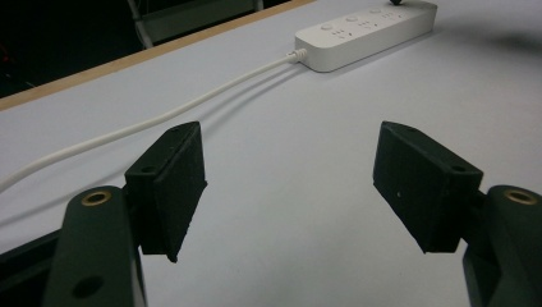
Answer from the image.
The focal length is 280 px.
Checking pixel (478, 82) against the power strip at pixel (364, 30), the one with less depth is pixel (478, 82).
Along the camera's viewing axis, pixel (526, 206) is 6.7 cm out.
From the viewpoint of this photo, pixel (358, 87) is 30.8 cm away.
The real-world distance between the power strip at pixel (364, 30) and pixel (526, 206) is approximately 32.5 cm.
